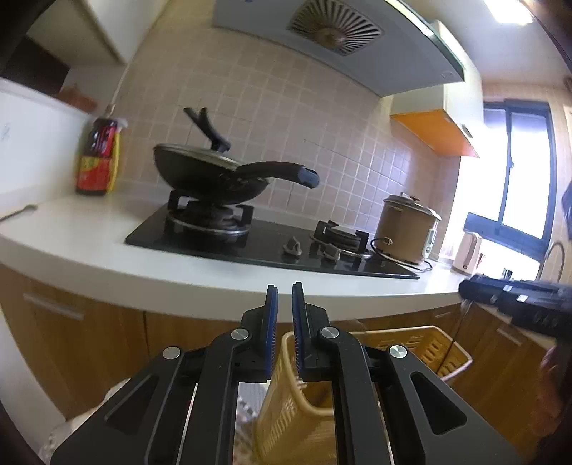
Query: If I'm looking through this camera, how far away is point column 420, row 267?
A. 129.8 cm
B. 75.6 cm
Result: B.
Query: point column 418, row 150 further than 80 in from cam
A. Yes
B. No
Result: B.
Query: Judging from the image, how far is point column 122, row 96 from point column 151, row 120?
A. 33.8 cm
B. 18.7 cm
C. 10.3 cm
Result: B.
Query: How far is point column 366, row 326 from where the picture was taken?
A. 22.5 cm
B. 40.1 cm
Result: B.
